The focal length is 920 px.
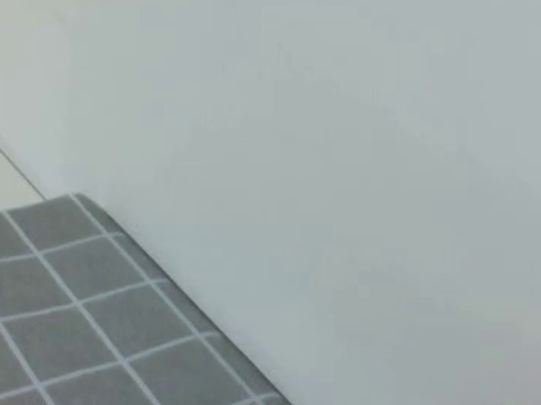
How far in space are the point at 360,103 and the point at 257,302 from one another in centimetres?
12.7

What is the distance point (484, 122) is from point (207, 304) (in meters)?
0.22

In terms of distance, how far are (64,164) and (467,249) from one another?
0.33 metres

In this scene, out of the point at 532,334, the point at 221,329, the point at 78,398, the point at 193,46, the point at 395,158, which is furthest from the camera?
the point at 221,329

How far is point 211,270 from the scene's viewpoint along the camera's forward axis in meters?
0.45

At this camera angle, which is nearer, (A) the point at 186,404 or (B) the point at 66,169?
(A) the point at 186,404

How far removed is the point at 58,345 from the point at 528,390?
223mm

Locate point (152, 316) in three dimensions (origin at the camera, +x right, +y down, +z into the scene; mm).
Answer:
(-58, 57, 453)

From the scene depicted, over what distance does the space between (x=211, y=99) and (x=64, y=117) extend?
0.560 feet

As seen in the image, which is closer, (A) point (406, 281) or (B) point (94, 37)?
(A) point (406, 281)

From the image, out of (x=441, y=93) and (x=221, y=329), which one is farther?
(x=221, y=329)

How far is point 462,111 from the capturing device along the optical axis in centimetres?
28.9

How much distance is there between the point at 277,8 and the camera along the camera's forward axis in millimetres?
358

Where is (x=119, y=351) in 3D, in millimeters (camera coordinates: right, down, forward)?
(-71, 70, 425)

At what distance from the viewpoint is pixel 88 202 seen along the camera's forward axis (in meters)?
0.55

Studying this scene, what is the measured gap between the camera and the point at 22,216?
52.1 centimetres

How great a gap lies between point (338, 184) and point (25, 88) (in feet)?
1.01

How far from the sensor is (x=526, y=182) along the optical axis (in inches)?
10.81

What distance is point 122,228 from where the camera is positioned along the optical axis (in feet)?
1.72

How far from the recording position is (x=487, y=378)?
30.5 cm

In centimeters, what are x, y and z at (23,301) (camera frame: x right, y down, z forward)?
(-12.1, 4.9, 45.0)

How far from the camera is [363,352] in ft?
1.18

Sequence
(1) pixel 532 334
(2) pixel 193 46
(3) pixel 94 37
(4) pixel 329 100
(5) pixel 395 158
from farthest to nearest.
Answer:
(3) pixel 94 37 > (2) pixel 193 46 > (4) pixel 329 100 > (5) pixel 395 158 > (1) pixel 532 334
